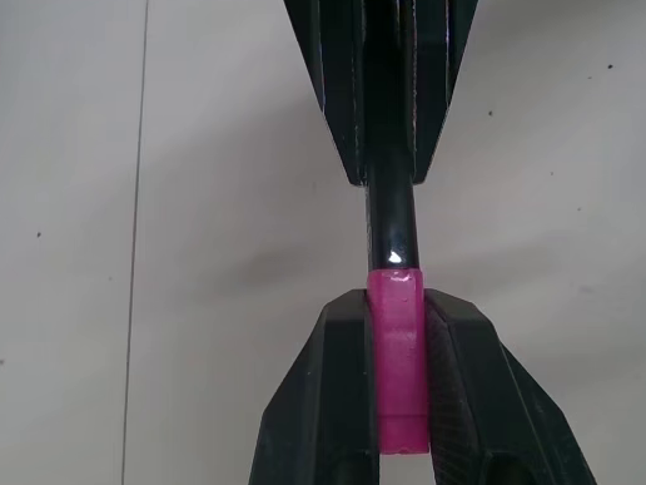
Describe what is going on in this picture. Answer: Two dark grippers, one at the top and one at the bottom, are around a slim black pen-like object with a pink end. Behind them is a pale surface with small dark specks and a thin dark line running down the left side.
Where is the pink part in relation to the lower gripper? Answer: Between its two jaws
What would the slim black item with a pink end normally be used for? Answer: Most likely writing or drawing
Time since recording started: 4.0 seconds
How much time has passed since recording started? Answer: 4.0 seconds
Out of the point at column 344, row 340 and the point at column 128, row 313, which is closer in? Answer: The point at column 344, row 340.
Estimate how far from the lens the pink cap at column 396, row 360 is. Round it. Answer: Approximately 0.09 metres.
